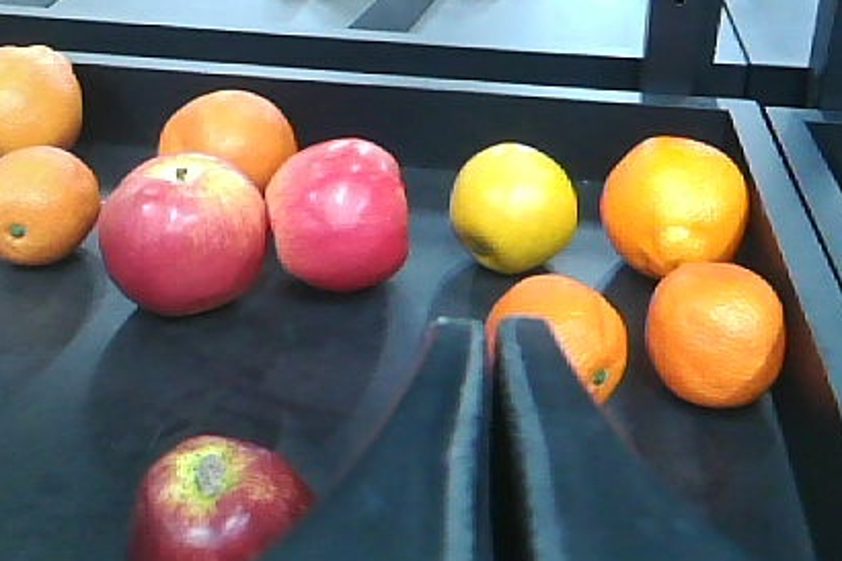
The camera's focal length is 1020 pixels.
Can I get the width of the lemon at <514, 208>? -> about 0.080 m
